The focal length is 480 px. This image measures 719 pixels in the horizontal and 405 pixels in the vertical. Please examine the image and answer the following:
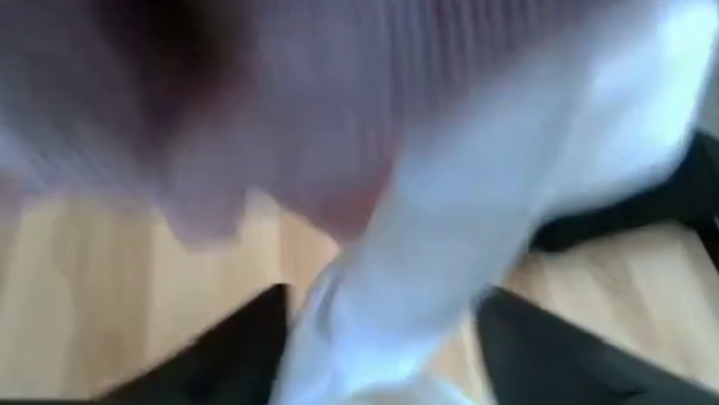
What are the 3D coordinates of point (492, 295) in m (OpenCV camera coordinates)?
(0.027, 0.019, 0.099)

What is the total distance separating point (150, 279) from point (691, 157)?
44.4 cm

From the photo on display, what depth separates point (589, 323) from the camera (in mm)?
379

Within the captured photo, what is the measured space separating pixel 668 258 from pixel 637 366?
44.1 cm

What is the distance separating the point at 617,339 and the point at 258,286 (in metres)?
0.281

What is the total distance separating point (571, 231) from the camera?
367 mm

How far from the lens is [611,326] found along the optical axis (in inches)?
15.05

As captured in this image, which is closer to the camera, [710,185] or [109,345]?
[109,345]

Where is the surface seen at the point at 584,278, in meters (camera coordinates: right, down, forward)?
(0.187, 0.063, 0.403)

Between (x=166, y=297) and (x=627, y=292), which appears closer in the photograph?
(x=166, y=297)

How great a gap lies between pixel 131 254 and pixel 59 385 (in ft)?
0.299

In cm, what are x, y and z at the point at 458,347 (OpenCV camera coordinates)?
(7.1, 10.4, 34.1)

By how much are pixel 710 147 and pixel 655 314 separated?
0.158 metres

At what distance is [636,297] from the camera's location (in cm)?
40.5

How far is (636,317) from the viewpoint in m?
0.393

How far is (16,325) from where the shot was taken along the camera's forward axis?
0.274 m

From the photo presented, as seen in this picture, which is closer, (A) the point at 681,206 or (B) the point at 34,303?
(B) the point at 34,303

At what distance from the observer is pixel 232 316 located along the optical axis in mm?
85

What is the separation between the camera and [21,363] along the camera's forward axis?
26.3cm

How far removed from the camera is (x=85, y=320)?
0.938 ft

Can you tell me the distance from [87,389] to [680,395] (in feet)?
0.981
